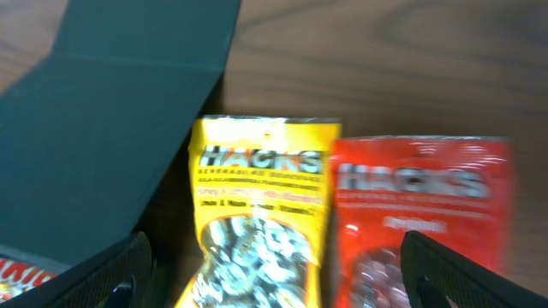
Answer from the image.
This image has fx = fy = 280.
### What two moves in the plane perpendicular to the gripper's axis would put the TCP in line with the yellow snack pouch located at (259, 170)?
9 mm left, 23 mm down

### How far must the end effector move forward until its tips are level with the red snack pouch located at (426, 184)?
About 82 mm

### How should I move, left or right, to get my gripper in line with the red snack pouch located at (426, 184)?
Right

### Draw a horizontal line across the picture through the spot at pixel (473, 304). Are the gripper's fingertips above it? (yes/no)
Yes

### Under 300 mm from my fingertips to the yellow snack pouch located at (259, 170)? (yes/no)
Yes

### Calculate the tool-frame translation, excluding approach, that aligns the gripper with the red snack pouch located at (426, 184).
100 mm right, 21 mm down

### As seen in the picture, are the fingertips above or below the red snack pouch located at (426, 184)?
Below

